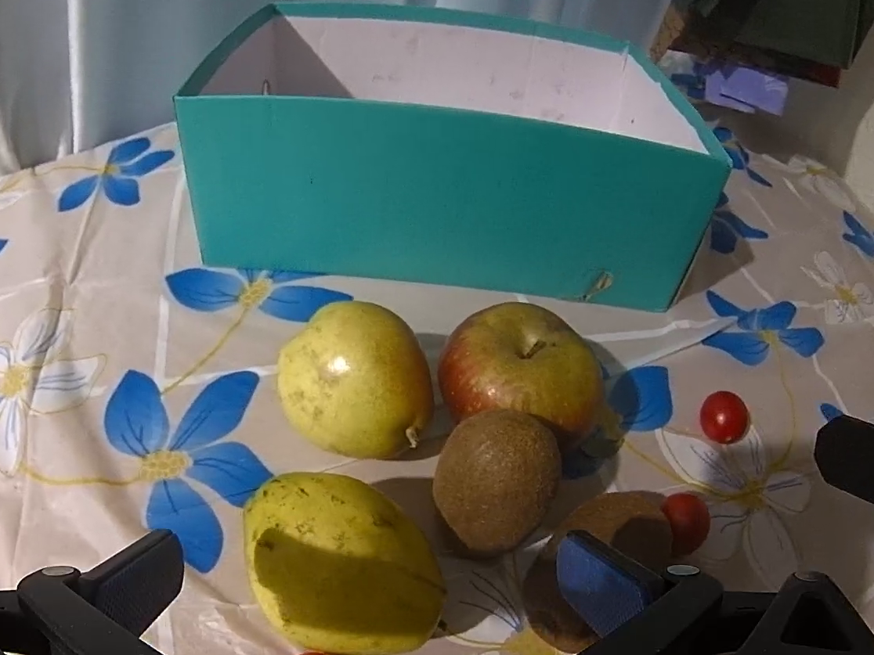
1. Which way, right or left in the camera's view, would the yellow pear seen at column 355, row 380 move if kicked on the side turned away from the dark red round fruit seen at column 725, row 415?
right
2. If a sheet slid horizontally across the camera's lens and covered the dark red round fruit seen at column 725, row 415 before the brown fuzzy fruit seen at column 499, row 469, which side did it come in from, right or left?
right
3. Should a gripper that must stay clear of the red-green apple seen at column 512, row 355 avoid moving left from the yellow pear seen at column 355, row 380, as seen by the camera?
no
4. In a largest-first ranking, would it be wrong to place the dark red round fruit seen at column 725, row 415 behind the yellow pear seen at column 355, row 380?
no
